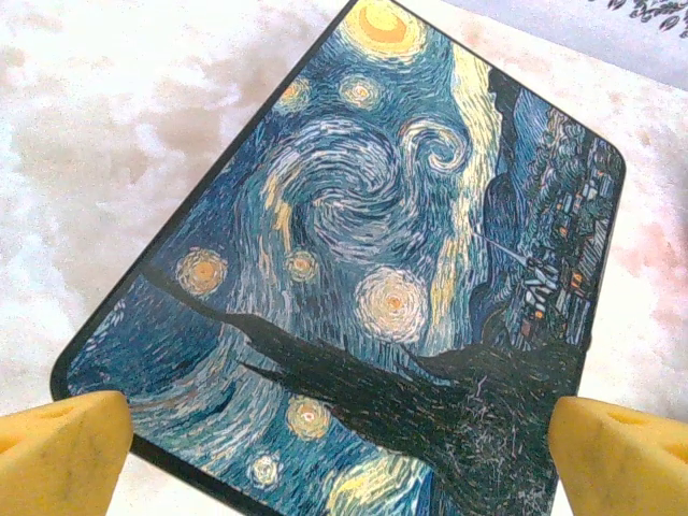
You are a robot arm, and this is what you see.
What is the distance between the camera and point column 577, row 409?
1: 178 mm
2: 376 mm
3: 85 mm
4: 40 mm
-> 3
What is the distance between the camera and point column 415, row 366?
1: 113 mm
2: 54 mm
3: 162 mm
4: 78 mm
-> 3
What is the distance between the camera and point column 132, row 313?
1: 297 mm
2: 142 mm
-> 2
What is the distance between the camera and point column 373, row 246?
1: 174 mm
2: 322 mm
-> 1
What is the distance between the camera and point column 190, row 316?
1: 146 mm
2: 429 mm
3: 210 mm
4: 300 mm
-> 1
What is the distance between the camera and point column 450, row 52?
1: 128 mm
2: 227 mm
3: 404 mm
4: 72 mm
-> 2
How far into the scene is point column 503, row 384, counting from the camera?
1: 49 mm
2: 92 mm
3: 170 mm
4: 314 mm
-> 3
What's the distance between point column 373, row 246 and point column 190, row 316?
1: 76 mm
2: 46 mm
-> 1
